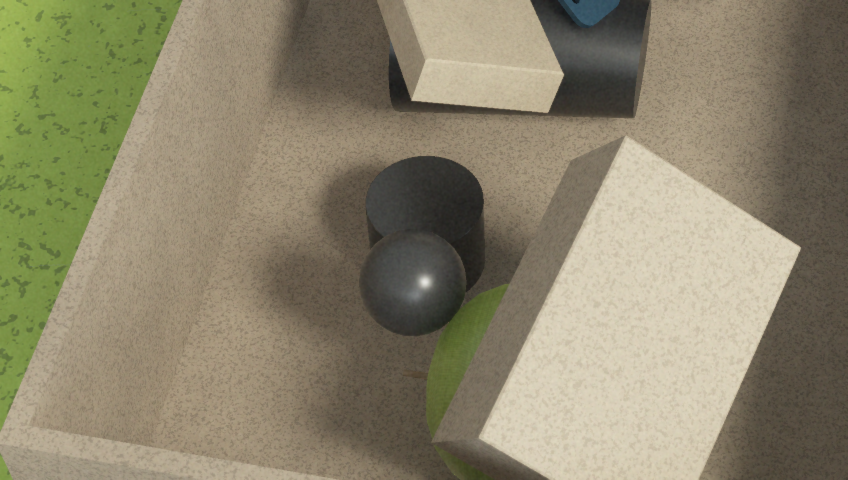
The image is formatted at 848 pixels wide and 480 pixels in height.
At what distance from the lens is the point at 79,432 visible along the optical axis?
60.0 centimetres

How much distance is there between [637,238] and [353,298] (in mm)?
186

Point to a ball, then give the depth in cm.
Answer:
[412, 282], 61.7 cm

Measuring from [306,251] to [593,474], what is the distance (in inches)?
8.93

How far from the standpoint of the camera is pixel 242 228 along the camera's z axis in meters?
0.74

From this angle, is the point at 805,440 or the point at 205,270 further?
the point at 205,270

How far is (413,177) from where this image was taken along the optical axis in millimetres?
707

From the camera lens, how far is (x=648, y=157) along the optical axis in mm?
571

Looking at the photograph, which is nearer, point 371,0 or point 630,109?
point 630,109

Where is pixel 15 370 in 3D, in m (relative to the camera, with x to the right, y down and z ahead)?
(-0.169, 0.054, 0.709)

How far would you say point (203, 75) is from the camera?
26.75 inches

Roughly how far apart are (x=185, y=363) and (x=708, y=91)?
268mm

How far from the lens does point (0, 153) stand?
2.564ft

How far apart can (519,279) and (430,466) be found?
4.50 inches

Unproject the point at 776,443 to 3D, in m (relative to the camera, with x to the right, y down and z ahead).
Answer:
(0.138, 0.079, 0.670)

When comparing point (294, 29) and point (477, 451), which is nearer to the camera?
point (477, 451)

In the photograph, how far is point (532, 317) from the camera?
1.818 ft

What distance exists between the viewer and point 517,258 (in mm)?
729
